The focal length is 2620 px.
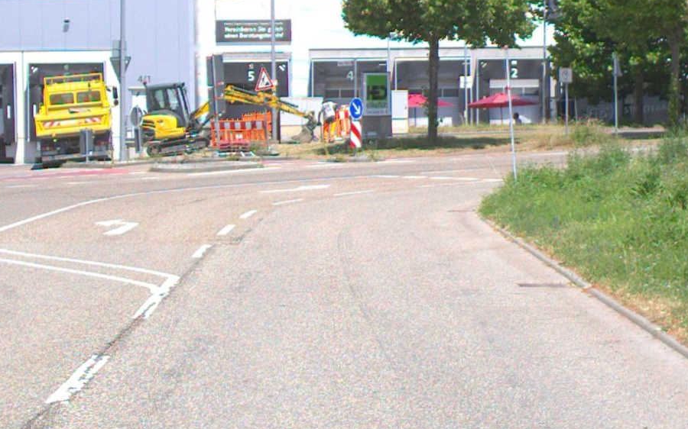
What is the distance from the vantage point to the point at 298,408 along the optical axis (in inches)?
541

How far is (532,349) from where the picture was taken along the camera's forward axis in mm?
17499

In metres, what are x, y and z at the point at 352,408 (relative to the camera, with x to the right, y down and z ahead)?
(0.04, 1.01, 13.75)

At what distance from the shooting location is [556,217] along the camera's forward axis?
34.6m

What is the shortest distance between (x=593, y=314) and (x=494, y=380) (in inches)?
212

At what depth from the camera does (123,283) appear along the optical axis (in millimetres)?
23951

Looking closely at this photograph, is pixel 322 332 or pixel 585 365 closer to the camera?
pixel 585 365

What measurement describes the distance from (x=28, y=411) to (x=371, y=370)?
120 inches

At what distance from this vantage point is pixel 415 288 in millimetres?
23777

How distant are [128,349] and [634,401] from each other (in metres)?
4.23

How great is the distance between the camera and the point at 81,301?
21660 mm

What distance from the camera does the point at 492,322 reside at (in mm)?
19624

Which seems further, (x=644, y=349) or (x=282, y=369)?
(x=644, y=349)

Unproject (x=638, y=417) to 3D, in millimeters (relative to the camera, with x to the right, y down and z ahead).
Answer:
(1511, 1035, 13484)

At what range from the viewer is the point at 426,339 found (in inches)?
713

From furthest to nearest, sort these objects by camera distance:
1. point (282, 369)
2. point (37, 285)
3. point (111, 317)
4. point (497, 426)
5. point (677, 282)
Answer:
point (37, 285) → point (677, 282) → point (111, 317) → point (282, 369) → point (497, 426)

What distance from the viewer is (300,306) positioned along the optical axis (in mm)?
21153

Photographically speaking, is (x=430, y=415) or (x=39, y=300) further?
(x=39, y=300)

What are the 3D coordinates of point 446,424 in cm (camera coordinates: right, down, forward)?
(52, 104, 1313)

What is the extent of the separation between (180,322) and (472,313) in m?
2.43

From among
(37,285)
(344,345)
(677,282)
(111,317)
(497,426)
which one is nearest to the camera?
(497,426)

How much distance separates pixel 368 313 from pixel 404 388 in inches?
217

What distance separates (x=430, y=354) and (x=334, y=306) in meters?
4.19
